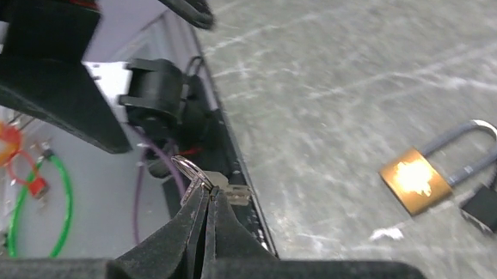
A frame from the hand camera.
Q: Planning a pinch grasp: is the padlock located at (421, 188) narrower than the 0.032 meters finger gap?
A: no
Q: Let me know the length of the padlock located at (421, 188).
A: 0.118 meters or so.
